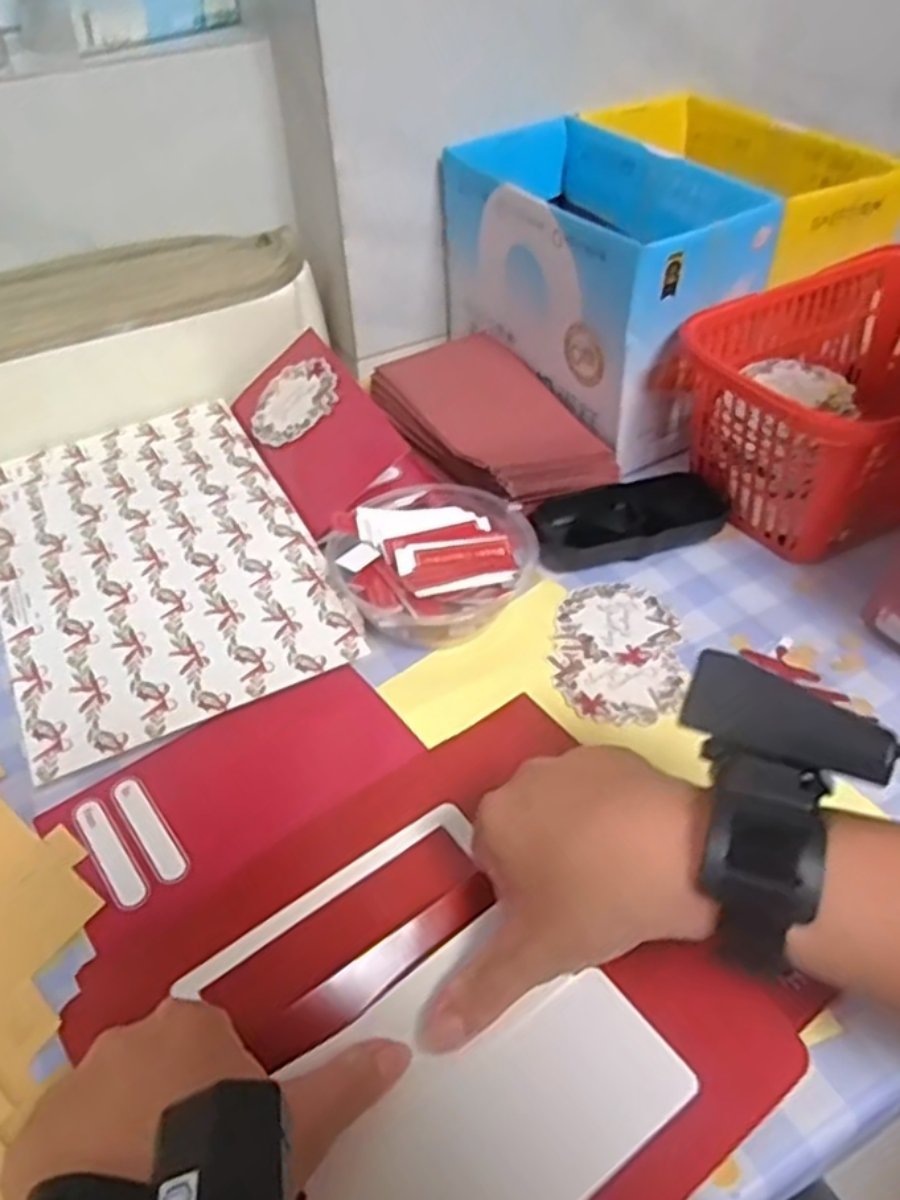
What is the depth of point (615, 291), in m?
0.561
